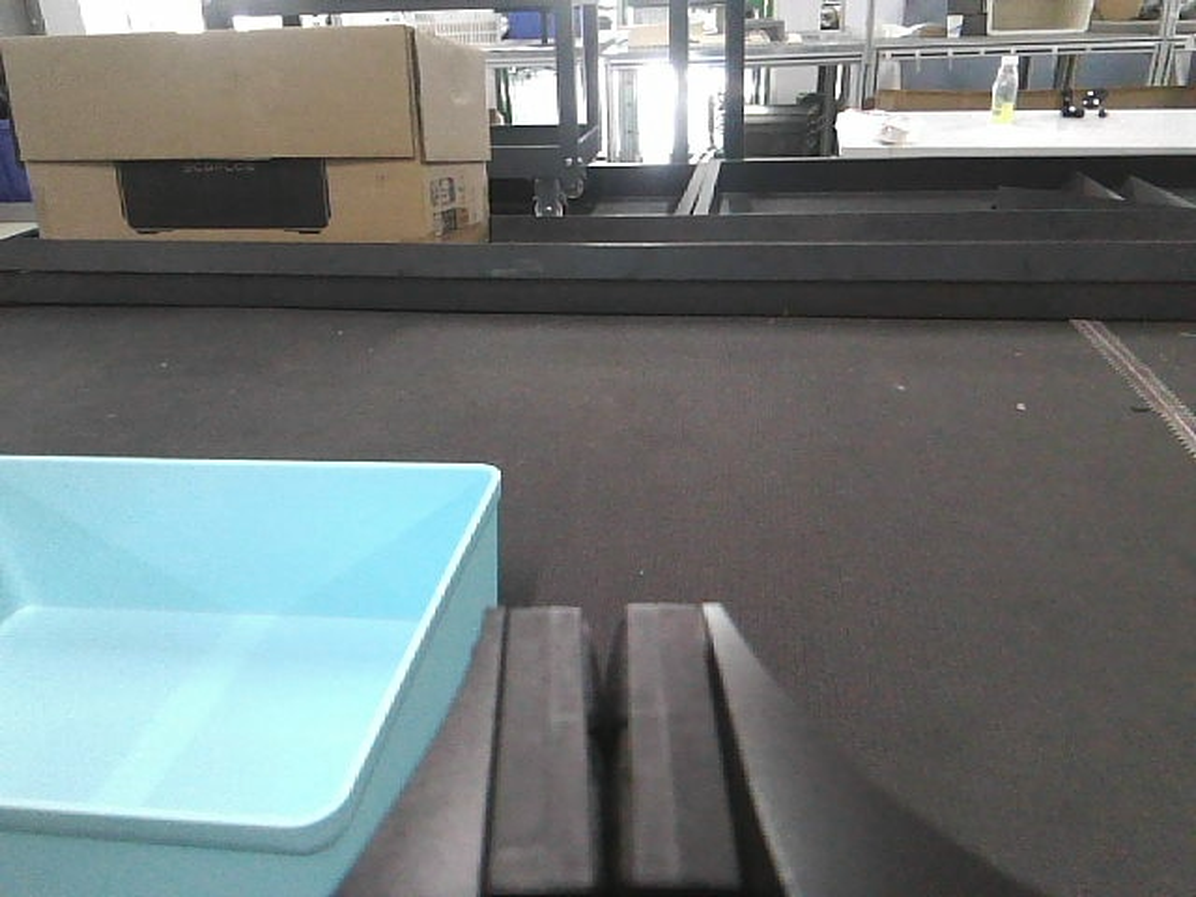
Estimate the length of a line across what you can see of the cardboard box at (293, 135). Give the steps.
Actual size ≈ 52.4 cm
Edges: (21, 141), (488, 132)
Size in the image = √((488 - 21)² + (141 - 132)²) = 467 px
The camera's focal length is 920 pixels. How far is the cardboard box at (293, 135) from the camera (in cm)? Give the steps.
Depth = focal length · actual size / size in the image = 920 · 52.4 / 467 = 103.2 cm
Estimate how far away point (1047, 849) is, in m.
0.384
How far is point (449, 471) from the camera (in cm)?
49.5
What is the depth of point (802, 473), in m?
0.669
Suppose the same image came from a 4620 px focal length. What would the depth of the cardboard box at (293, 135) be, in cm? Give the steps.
Depth = focal length · actual size / size in the image = 4620 · 52.4 / 467 = 518.4 cm
